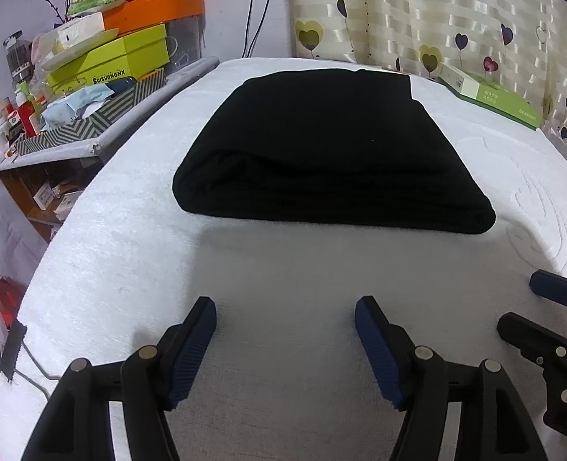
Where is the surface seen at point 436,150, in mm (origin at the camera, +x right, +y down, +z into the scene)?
(102, -54, 145)

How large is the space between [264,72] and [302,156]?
1.080ft

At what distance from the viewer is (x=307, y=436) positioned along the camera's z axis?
8.0 centimetres

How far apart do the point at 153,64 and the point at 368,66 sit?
450mm

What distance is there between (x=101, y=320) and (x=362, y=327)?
136 millimetres

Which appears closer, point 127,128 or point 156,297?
point 156,297

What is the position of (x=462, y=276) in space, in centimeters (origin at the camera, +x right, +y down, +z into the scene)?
(10.8, 2.7, 12.6)

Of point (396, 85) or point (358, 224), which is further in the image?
point (396, 85)

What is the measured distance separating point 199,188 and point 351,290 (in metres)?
0.101

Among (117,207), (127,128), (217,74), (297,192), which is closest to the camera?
(297,192)

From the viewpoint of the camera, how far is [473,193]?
0.476 ft

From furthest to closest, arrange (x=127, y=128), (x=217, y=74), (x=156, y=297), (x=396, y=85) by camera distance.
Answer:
(x=217, y=74) → (x=127, y=128) → (x=396, y=85) → (x=156, y=297)

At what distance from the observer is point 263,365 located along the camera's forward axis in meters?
0.102

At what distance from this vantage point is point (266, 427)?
0.084 meters

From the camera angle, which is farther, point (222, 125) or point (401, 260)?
point (222, 125)

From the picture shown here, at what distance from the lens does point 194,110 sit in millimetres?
272

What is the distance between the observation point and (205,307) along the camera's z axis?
0.102 meters

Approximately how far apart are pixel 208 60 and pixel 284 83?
0.514 meters

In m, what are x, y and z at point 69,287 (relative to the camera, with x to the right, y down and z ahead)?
(-0.141, 0.037, 0.123)

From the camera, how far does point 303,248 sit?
0.142 metres

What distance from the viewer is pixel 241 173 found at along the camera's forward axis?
0.455ft

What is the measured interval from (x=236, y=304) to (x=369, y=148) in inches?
4.53

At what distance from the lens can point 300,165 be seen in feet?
0.441
